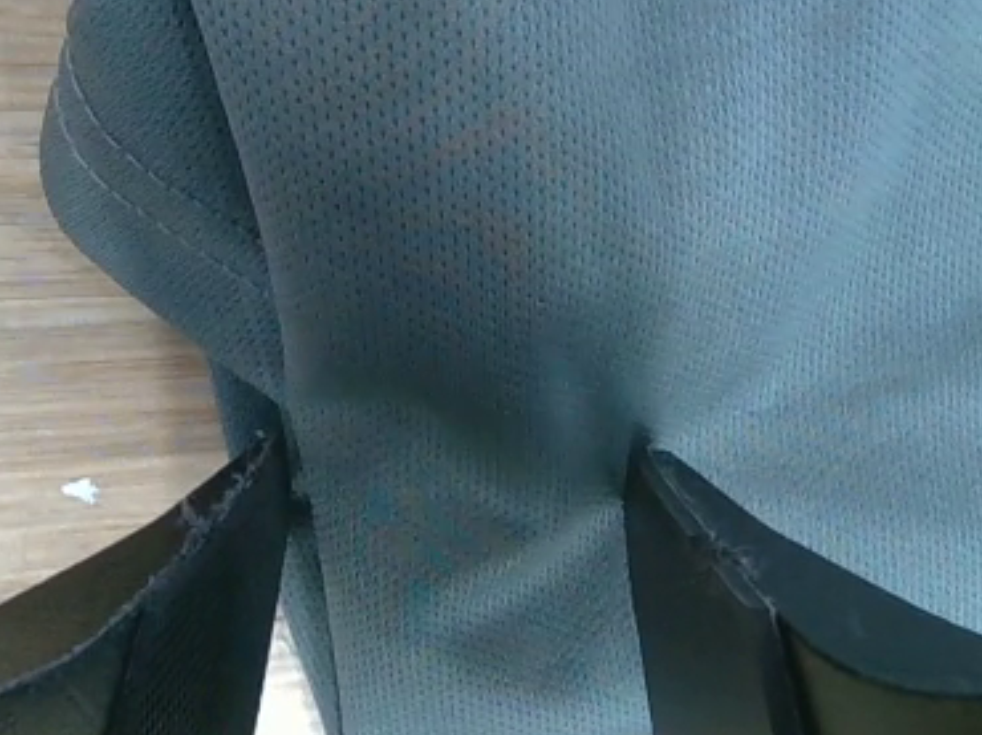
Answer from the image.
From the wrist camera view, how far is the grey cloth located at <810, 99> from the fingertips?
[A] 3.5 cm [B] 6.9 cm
[B]
